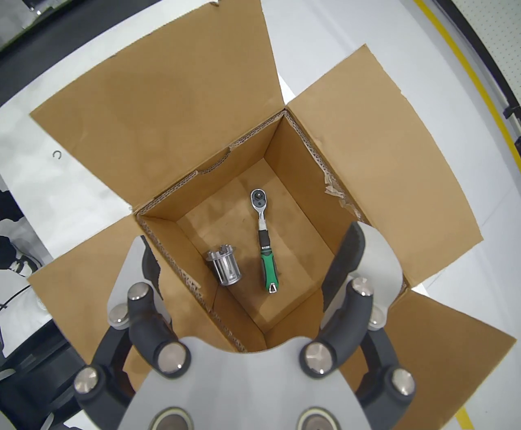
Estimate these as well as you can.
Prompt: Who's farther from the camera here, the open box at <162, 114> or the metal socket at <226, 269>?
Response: The metal socket

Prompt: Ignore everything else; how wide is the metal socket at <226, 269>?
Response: ~4.4 cm

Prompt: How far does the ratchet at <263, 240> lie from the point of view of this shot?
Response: ~38.0 cm

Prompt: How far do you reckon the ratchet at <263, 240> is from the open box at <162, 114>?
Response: ~26.4 cm

